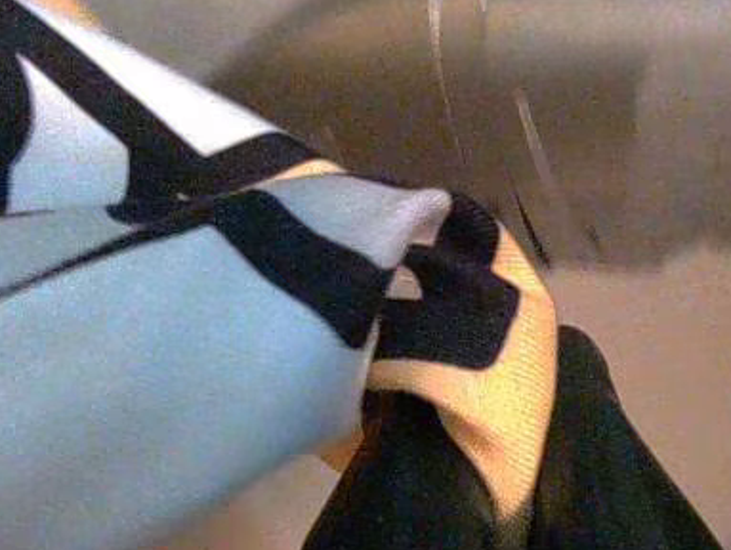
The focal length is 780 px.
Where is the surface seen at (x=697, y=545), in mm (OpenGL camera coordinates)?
(28, -23, -63)

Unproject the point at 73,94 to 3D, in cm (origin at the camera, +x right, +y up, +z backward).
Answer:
(-3.8, 2.3, -10.4)

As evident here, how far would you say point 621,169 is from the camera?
17.3cm

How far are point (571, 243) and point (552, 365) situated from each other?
133mm

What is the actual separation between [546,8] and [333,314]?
12.2cm

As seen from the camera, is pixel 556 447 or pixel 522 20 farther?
pixel 522 20

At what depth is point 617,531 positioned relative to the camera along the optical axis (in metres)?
0.062

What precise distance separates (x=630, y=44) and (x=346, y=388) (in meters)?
0.118

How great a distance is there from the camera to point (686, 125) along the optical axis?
0.158 meters

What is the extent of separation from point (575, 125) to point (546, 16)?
2.4 centimetres

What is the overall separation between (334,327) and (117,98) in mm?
53

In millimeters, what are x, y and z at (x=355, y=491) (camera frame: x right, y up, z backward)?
(-1, -18, -65)

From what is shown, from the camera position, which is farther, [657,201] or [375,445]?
[657,201]

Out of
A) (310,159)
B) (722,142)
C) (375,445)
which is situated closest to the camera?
(375,445)

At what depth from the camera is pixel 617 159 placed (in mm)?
172

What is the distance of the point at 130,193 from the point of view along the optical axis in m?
0.100

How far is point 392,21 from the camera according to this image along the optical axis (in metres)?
0.191

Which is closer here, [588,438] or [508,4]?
[588,438]

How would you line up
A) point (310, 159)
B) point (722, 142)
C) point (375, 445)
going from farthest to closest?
point (722, 142) → point (310, 159) → point (375, 445)

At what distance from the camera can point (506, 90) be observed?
0.177 meters

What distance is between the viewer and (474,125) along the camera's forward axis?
186mm

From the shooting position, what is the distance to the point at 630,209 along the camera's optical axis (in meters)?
0.182

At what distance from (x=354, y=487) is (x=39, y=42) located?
7.5 centimetres
